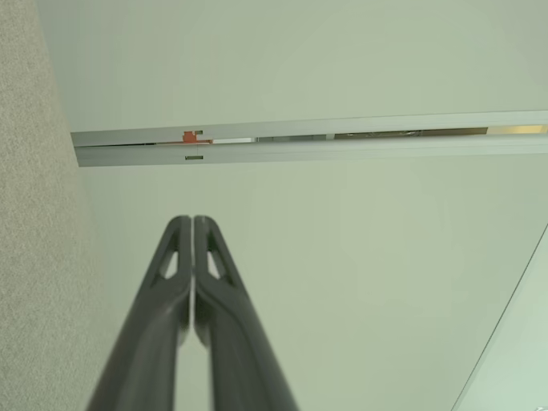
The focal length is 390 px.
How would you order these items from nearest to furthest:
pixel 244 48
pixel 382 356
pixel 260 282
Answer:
1. pixel 244 48
2. pixel 260 282
3. pixel 382 356

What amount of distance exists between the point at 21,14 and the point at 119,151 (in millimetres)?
460

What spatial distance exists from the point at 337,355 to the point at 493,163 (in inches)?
22.43

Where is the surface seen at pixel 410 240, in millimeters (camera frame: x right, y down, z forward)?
(275, 72, 887)

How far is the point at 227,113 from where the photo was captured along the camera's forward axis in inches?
27.77

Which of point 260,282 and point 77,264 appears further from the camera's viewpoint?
point 260,282

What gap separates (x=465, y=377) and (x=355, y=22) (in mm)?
953

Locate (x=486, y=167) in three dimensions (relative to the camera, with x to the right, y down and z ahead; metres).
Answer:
(0.384, -0.070, 0.818)

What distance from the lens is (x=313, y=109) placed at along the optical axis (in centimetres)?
72.5

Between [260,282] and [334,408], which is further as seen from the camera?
[334,408]

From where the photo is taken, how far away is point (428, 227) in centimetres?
87.4

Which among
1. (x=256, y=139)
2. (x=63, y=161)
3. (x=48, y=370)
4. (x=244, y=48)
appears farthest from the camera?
(x=256, y=139)

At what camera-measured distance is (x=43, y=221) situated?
11.47 inches

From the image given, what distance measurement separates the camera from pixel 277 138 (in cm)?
74.7

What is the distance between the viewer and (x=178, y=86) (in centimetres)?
66.6

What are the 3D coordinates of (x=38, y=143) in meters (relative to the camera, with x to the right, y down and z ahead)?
(-0.191, -0.052, 0.286)

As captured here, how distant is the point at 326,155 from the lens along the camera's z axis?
770 millimetres

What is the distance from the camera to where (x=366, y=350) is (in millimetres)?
1052

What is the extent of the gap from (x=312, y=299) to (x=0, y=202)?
0.806 metres

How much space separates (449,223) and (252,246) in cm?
39.1

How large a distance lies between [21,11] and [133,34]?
1.213 feet

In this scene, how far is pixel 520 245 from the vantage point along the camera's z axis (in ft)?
3.039

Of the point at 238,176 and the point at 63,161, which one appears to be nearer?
the point at 63,161
